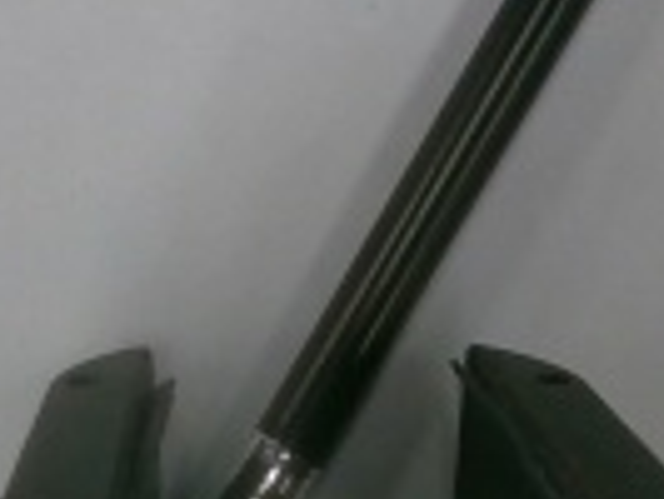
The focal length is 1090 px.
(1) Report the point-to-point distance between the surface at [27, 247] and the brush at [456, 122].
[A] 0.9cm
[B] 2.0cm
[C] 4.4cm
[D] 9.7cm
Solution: [C] 4.4cm
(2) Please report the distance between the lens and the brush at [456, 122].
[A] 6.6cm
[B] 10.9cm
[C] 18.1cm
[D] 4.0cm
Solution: [B] 10.9cm
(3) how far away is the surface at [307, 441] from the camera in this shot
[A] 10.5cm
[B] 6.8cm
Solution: [A] 10.5cm
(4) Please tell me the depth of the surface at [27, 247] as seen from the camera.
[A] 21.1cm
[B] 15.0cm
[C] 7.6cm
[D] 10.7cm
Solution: [D] 10.7cm
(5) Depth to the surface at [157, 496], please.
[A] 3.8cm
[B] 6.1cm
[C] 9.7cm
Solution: [C] 9.7cm
